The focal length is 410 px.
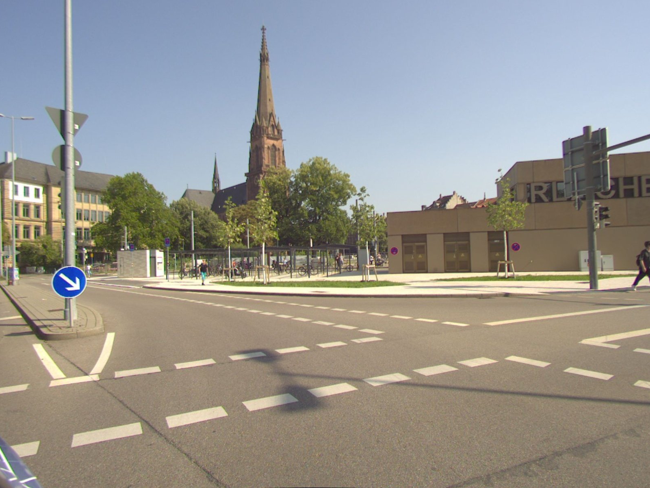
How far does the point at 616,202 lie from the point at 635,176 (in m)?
1.94

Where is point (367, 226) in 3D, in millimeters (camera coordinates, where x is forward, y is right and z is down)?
(23638, 2442, -995)

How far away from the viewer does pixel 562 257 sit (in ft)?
90.7

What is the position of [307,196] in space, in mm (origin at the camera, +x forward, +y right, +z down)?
(77602, -3442, -8935)

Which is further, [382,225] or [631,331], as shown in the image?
[382,225]

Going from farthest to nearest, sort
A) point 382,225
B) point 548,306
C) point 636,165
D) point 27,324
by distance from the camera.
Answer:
1. point 636,165
2. point 382,225
3. point 548,306
4. point 27,324

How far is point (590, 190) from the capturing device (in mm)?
15878

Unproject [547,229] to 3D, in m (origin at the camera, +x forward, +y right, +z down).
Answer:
(27.90, 15.16, -0.99)

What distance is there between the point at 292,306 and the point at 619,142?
13221 millimetres

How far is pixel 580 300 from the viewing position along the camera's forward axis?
1183 centimetres

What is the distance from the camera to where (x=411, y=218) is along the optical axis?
30.2 meters

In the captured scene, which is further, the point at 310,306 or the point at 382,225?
the point at 382,225

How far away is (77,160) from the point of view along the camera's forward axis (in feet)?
29.4

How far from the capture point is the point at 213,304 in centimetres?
1279

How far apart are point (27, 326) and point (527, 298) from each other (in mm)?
13622

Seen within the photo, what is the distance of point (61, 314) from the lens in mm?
9854

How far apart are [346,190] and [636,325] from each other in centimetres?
6990

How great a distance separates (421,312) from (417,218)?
2110 cm

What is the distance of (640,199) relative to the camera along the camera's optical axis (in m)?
26.6

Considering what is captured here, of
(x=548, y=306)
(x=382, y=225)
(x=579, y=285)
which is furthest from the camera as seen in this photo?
(x=382, y=225)

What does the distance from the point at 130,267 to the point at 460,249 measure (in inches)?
1140

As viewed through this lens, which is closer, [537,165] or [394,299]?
[394,299]

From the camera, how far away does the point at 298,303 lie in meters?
12.5
